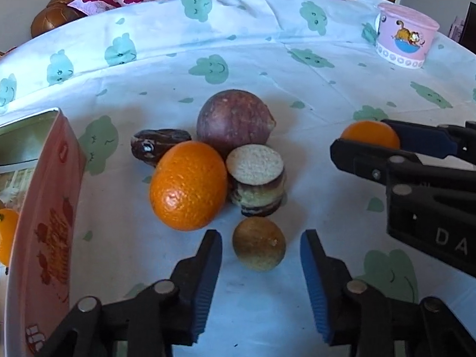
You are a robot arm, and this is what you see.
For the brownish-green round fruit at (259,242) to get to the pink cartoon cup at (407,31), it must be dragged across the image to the right.
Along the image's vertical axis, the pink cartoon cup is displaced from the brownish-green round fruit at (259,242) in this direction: up.
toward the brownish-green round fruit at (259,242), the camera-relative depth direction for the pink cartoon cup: closer
